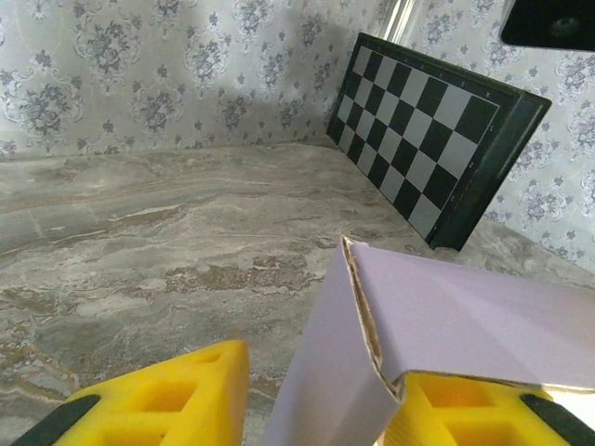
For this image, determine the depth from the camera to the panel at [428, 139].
Looks like 0.435 metres.
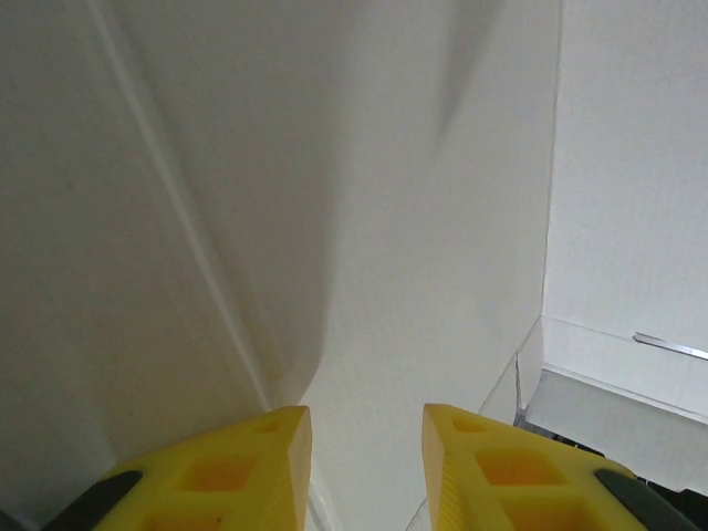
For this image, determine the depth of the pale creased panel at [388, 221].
Looks like 0.109 metres.
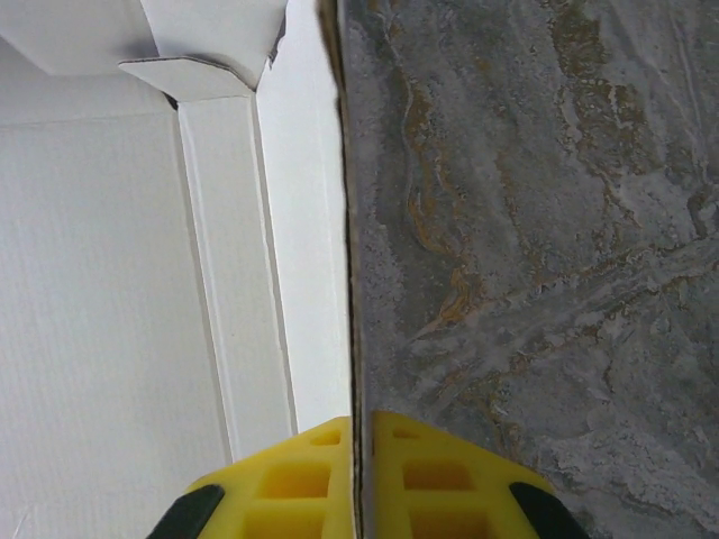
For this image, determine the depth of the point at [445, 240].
Looks like 0.232 metres.
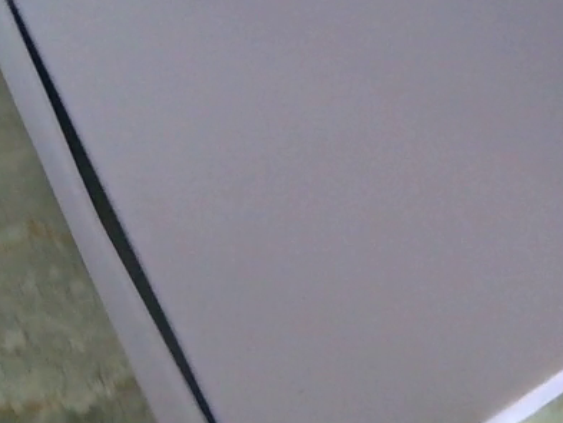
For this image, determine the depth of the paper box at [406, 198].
Looks like 0.110 metres.
